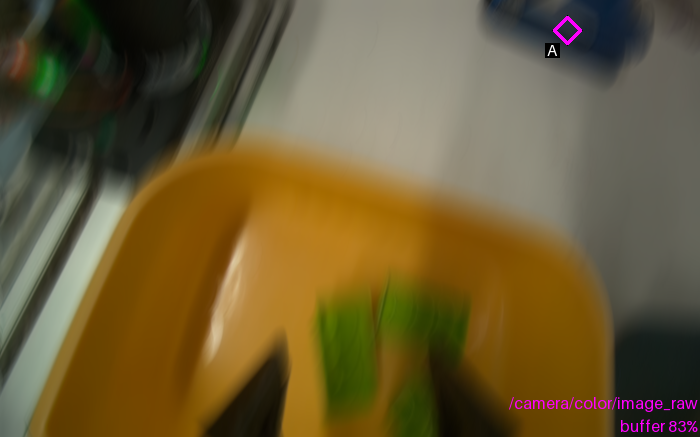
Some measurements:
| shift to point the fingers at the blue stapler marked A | right: 0.21 m; up: 0.13 m |
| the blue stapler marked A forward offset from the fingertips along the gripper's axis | 0.22 m |
